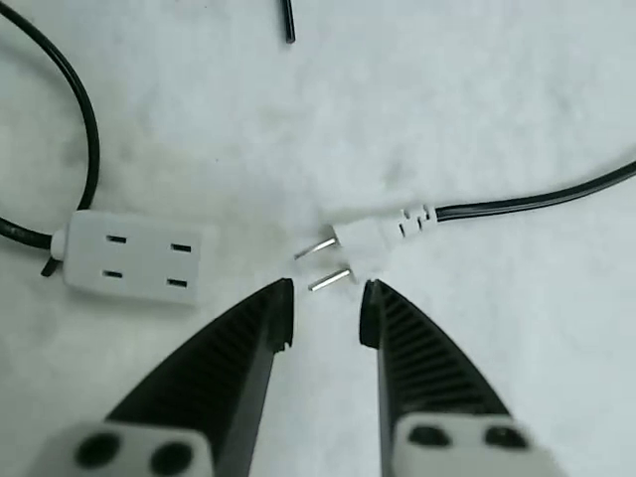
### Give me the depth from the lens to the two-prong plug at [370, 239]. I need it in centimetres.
15.7

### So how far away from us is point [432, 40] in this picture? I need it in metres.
0.157

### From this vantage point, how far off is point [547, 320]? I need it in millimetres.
163

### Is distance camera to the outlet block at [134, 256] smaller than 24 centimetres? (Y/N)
Y

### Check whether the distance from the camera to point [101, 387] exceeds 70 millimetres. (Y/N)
Y

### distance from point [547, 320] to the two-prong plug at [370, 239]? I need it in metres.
0.071

